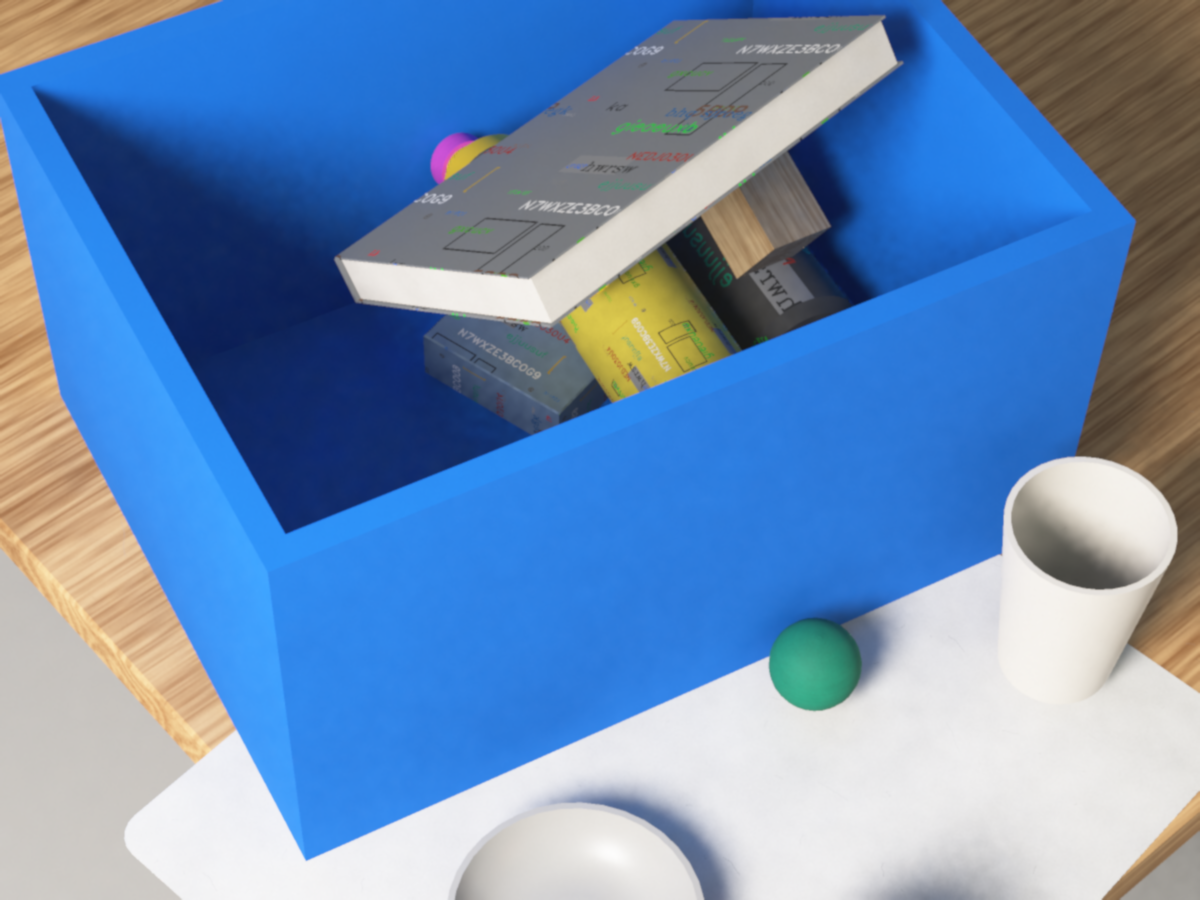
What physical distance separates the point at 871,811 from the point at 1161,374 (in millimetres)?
308

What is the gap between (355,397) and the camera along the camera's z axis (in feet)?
4.42

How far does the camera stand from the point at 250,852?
1189 millimetres

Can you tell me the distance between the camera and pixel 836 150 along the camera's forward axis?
4.410 feet

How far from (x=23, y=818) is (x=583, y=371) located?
35.08 inches

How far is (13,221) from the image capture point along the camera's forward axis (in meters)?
1.42

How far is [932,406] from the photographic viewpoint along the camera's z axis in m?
1.17

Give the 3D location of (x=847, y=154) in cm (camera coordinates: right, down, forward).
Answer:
(12.3, -14.7, 133.4)

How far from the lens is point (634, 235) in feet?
3.64

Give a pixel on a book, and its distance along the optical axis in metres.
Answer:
[616,167], 1.147 metres

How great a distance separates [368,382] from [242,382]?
0.208ft

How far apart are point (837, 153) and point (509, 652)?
34.8cm

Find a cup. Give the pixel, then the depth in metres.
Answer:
(1084,548), 1.241 metres

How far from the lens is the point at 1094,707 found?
49.04 inches

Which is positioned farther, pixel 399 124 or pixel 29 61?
pixel 29 61

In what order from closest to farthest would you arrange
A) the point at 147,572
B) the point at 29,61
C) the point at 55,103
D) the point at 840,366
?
the point at 840,366, the point at 55,103, the point at 147,572, the point at 29,61

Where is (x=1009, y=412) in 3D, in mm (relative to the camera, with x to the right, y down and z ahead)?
(184, -17, 1202)

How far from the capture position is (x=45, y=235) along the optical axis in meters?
1.20

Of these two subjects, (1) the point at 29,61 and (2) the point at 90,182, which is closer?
(2) the point at 90,182
